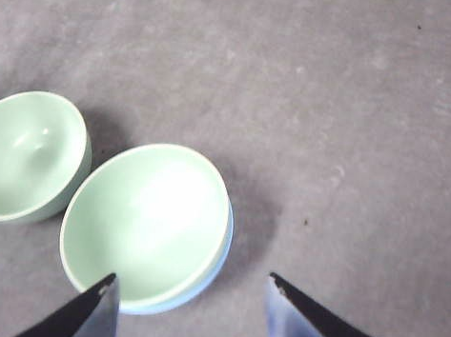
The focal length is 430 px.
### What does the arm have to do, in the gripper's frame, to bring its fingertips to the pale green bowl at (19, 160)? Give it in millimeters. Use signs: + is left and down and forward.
(181, 51, 321)

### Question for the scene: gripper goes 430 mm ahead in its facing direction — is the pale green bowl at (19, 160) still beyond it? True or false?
False.

